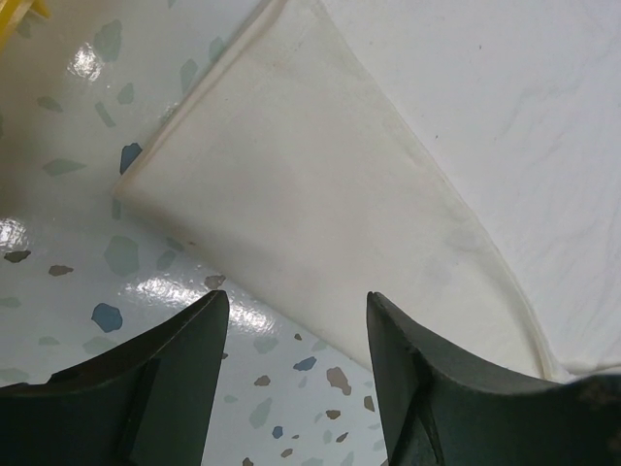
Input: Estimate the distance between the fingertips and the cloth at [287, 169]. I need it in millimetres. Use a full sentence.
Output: Measured at the fingertips, my distance to the cloth at [287, 169] is 83 mm.
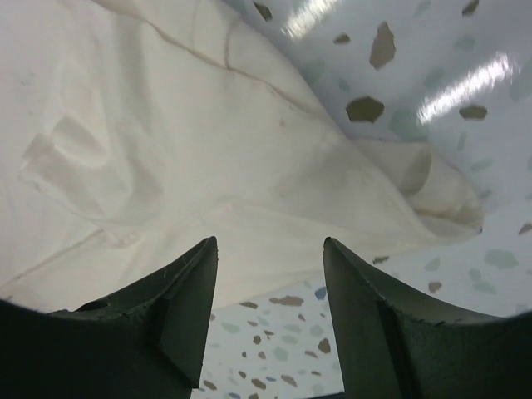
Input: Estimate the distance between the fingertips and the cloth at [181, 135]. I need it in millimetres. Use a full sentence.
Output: Measured at the fingertips, my distance to the cloth at [181, 135] is 117 mm.
